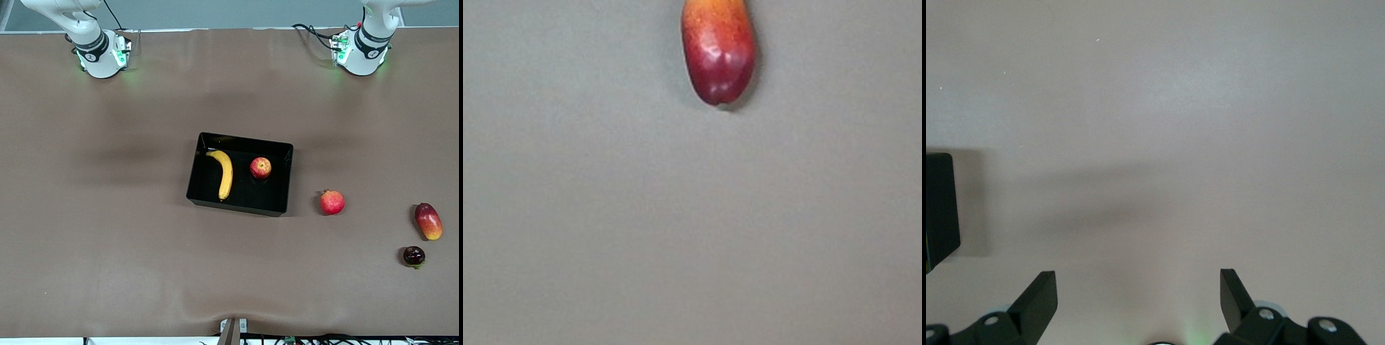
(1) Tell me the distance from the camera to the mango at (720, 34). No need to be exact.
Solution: 60 cm
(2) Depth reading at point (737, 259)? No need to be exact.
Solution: 65 cm
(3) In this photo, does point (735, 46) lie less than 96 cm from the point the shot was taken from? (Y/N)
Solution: Y
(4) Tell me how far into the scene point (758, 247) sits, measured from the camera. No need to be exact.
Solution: 65 cm
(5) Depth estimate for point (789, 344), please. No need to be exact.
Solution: 65 cm
